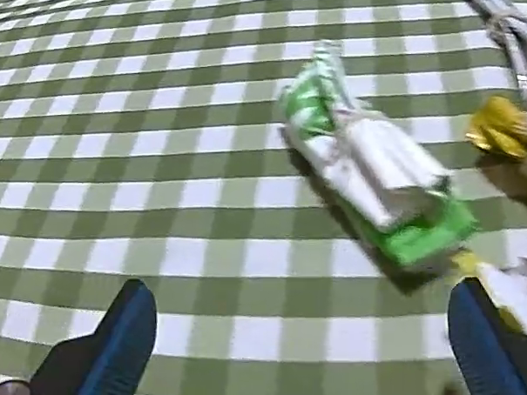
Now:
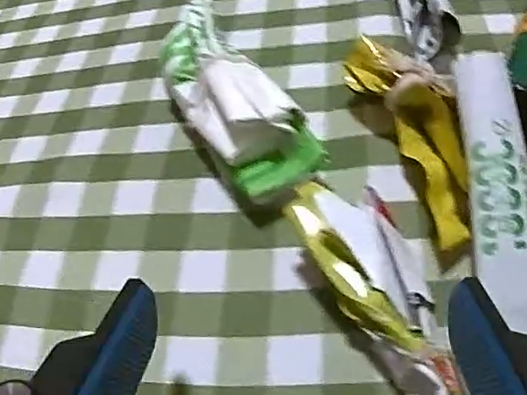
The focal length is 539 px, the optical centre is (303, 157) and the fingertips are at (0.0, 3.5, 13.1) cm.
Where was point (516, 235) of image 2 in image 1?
out of view
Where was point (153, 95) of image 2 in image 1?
[269, 143]
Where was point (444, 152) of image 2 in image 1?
out of view
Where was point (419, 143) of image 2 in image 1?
out of view
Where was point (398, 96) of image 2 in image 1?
out of view
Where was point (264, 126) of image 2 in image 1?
[418, 193]
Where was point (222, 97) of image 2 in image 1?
[372, 160]
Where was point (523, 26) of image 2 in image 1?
out of view
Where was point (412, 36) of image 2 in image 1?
out of view
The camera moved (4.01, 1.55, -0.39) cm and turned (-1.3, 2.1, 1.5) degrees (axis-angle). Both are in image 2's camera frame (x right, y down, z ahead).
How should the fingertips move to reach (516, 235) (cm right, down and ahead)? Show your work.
Same point in image 1: out of view, so can't triangulate
Depth by eye ≈ 13.6 cm
Right of the camera ≈ 5.7 cm
Down from the camera ≈ 2.1 cm
From the fingertips = (right, down, depth) − fingertips = (5.7, 2.1, 13.6) − (0.0, 3.5, 13.1) = (5.7, -1.4, 0.5) cm
Is that point where the fingertips would close? no
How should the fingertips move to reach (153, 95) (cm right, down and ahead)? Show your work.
Same point in image 1: (269, 143)
Lens distortion: small
Without the rotation = (269, 143) rotated by (1.3, -2.1, -1.5) degrees = (249, 132)
Parallax in x = 249 − 153 = 96 px
Pixels from centre = 249 − 303 = -54 px
Depth = (focal length × move right − pixels from centre × move ahead) ÷ parallax = (539 × 4.01 − (-54) × (-0.39)) ÷ 96 = (2161.39 − 21.06) ÷ 96 = 2140.33 ÷ 96 = 22.3 cm
Right of the camera ≈ -6.4 cm
Down from the camera ≈ -2.6 cm
From the fingertips = (right, down, depth) − fingertips = (-6.4, -2.6, 22.3) − (0.0, 3.5, 13.1) = (-6.4, -6.1, 9.2) cm
Is that point where the fingertips would close? no
